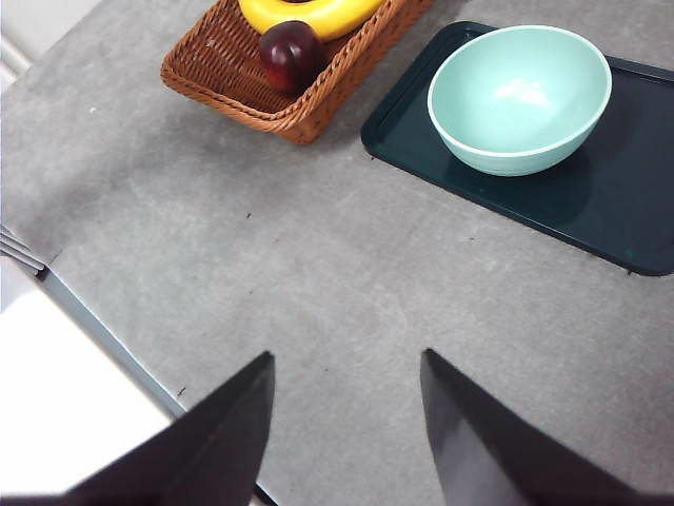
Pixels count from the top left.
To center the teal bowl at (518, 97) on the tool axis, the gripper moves 14.0 centimetres right and 4.9 centimetres up.
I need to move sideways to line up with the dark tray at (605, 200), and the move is 18.1 centimetres right.
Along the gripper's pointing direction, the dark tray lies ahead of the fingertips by 22.0 centimetres.
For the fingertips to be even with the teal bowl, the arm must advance 30.1 centimetres.
